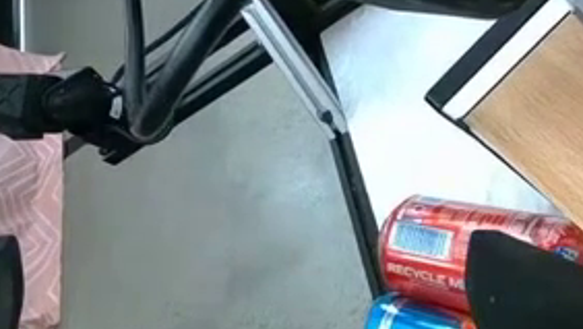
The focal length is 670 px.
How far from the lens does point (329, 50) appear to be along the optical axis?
600 mm

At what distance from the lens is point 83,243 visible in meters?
2.06

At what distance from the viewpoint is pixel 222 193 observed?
1748 millimetres

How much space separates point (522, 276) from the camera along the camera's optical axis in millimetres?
100

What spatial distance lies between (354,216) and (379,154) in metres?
0.05

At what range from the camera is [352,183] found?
54.7 cm

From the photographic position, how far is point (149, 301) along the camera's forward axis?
1798mm

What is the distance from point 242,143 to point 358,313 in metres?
0.56

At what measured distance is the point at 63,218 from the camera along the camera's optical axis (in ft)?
7.07

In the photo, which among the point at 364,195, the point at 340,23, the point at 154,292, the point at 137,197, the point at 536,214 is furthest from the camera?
the point at 137,197

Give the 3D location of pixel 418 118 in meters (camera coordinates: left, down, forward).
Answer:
(-0.094, -0.035, 0.528)

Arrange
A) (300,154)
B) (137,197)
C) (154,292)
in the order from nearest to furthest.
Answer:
1. (300,154)
2. (154,292)
3. (137,197)

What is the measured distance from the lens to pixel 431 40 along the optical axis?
1.774 feet

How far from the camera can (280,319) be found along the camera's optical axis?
1527 millimetres

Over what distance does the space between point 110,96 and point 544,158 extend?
481 mm

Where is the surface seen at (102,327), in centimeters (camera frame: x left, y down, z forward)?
(54.8, 47.3, 188.8)

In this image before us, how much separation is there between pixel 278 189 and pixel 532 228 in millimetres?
1261

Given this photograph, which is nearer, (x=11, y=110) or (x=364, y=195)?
(x=364, y=195)

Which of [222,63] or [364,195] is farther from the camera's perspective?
[222,63]

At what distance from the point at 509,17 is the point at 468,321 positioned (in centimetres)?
19.0

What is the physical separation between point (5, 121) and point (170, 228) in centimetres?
124.1

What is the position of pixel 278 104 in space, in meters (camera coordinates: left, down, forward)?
(0.040, -0.153, 1.724)

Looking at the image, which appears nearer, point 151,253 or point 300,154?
point 300,154
